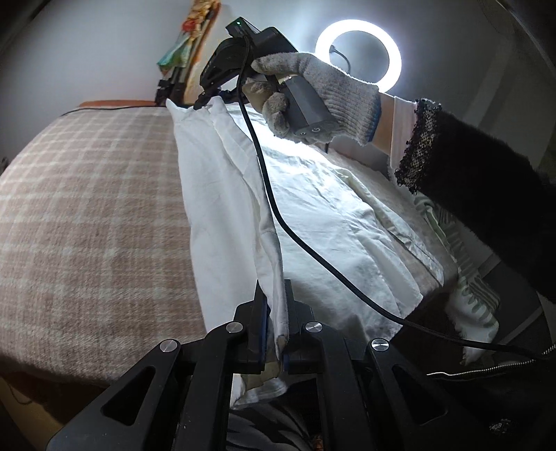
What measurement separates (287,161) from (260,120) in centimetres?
19.5

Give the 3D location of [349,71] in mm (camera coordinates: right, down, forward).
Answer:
(234, -504, 500)

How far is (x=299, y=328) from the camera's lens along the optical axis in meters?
0.078

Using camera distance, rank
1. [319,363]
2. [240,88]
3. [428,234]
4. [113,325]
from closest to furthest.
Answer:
[319,363] < [113,325] < [240,88] < [428,234]

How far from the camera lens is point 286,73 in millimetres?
148

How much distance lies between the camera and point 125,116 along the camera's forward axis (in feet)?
1.117

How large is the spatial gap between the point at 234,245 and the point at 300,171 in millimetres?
323

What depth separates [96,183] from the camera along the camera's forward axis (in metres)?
0.195

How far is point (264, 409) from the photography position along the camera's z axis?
15.0 centimetres

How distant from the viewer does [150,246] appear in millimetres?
180

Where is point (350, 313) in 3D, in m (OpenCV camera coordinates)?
(0.083, 0.090, 0.213)

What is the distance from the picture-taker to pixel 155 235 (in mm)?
191

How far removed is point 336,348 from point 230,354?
0.037 m

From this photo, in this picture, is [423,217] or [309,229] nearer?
[309,229]

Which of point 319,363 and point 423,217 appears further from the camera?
point 423,217

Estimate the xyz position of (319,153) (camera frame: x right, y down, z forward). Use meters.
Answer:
(0.133, -0.237, 0.605)

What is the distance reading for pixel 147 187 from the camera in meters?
0.229

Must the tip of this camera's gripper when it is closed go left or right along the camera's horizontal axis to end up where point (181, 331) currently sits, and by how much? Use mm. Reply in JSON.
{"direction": "left", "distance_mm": 72}

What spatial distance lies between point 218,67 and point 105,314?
0.263 meters

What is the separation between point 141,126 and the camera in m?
0.331

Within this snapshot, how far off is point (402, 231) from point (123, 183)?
0.566 metres

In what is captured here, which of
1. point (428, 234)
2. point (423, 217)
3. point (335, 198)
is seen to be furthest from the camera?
point (423, 217)

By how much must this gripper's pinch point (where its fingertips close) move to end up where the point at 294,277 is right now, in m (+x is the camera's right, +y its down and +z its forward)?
(0.020, 0.011, 0.083)

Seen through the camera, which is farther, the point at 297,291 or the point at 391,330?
the point at 391,330

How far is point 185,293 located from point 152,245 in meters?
0.060

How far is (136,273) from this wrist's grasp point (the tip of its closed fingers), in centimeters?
12.2

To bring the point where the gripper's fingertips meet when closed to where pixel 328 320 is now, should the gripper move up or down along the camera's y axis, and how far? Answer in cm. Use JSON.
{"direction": "down", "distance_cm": 5.3}
